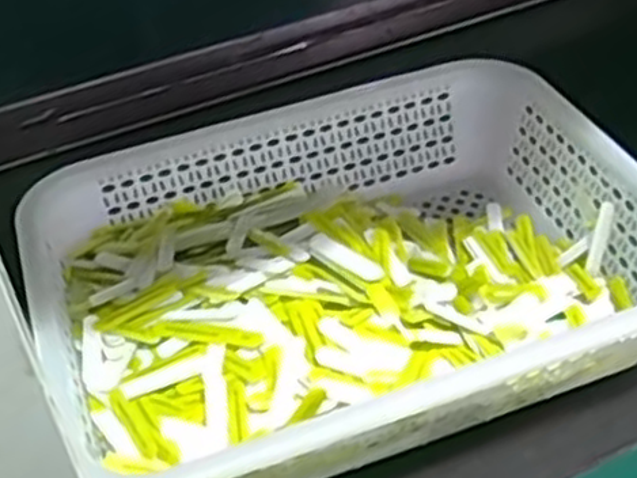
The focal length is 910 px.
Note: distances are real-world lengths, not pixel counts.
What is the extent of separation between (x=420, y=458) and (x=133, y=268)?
0.204 metres

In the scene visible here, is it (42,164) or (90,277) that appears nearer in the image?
(90,277)

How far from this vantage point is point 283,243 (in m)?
0.562

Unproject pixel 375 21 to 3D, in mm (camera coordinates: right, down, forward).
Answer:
(54, -208, 866)

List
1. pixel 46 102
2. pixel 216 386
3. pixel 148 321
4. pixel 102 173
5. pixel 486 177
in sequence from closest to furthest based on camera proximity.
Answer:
1. pixel 216 386
2. pixel 148 321
3. pixel 102 173
4. pixel 486 177
5. pixel 46 102

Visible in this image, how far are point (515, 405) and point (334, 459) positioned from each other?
0.105 metres

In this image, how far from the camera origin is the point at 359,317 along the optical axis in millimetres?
500

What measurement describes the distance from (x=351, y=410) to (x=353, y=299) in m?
0.073

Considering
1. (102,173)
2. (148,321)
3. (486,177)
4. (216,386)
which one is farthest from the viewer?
(486,177)

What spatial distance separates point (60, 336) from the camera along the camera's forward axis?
0.491 metres

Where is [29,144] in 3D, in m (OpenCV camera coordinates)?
(-0.240, -0.078, 0.755)

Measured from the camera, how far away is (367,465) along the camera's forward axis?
1.610 feet

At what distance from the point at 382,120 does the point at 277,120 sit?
76 millimetres

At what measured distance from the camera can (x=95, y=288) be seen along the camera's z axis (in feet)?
1.819

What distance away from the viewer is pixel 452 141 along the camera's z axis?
0.666m

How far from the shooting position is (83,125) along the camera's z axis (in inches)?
30.25

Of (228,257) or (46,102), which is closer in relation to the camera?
(228,257)

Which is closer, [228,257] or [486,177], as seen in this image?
[228,257]

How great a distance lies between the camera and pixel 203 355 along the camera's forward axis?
48.8 centimetres

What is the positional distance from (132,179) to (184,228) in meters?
0.052

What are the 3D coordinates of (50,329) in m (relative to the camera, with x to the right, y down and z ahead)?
(-0.143, 0.048, 0.489)

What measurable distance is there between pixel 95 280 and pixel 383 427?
205 millimetres

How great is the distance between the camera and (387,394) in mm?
462
